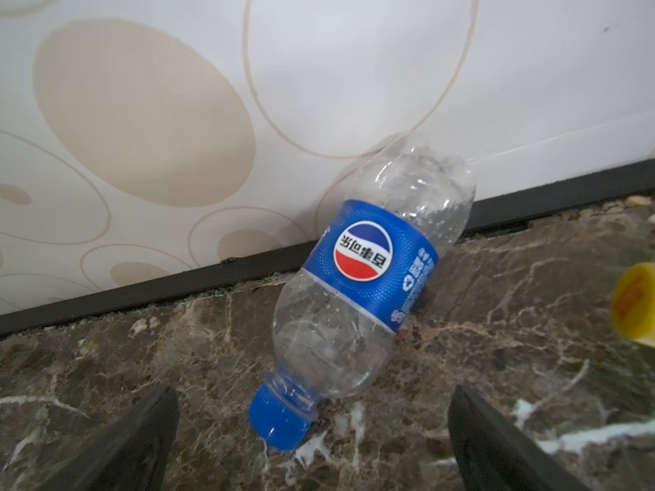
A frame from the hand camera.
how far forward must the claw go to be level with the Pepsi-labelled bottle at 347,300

1.5 in

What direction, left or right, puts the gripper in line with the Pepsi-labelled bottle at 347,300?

right

